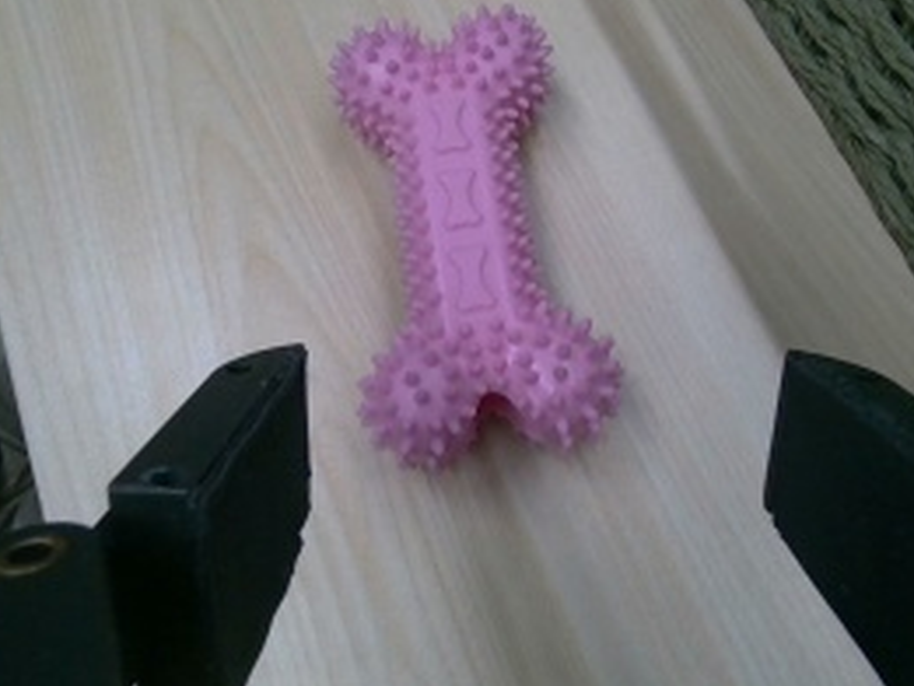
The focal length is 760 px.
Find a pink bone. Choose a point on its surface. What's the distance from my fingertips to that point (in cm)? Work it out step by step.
Where the fingertips would meet: pixel (524, 383), depth ≈ 11.2 cm
Pink bone: pixel (467, 236), depth ≈ 17.6 cm
Ahead = object depth − fingertip depth = 17.6 − 11.2 = 6.4 cm
Right of the fingertips ≈ -0.8 cm
Down from the fingertips ≈ -3.0 cm
Distance = √(ahead² + right² + down²) = √(6.4² + (-0.8)² + (-3.0)²) = 7.1 cm
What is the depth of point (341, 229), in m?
0.208
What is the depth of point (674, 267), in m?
0.200
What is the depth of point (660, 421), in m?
0.187
